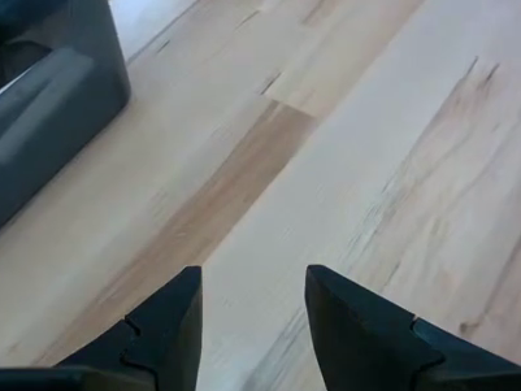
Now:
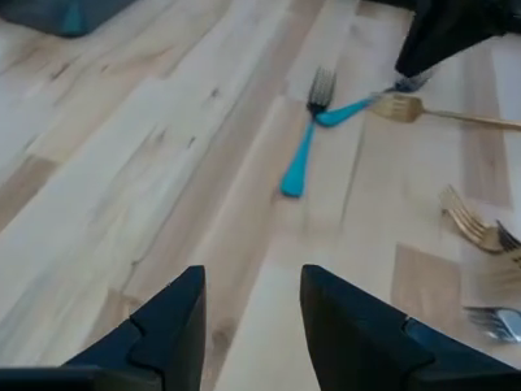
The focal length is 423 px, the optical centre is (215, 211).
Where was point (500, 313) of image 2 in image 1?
out of view
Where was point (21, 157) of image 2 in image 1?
[261, 104]
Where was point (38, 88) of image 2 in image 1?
out of view
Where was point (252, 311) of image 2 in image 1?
out of view
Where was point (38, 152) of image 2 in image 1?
[284, 97]
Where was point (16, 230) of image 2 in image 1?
[256, 226]
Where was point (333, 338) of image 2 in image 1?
on the gripper
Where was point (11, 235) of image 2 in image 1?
[249, 234]
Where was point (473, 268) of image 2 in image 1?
out of view
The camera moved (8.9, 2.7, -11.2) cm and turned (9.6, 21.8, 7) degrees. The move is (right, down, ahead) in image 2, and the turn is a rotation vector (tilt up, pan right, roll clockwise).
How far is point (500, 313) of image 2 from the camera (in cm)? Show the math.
Same point in image 1: out of view, so can't triangulate
Depth by eye: about 27.5 cm
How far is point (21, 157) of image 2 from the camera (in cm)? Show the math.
Same point in image 1: (261, 104)
Lens distortion: small
Corrected for the turn = (261, 104) rotated by (-9.6, -21.8, -7) degrees = (89, 180)
Disparity in x = 89 - 21 = 68 px
Pixels from centre = 89 - 215 = -126 px
Depth = (focal length * move right - pixels from centre * move ahead) / disparity = (423 * 8.9 - (-126) * (-11.2)) / 68 = (3764.7 - 1411.2) / 68 = 2353.5 / 68 = 34.6 cm
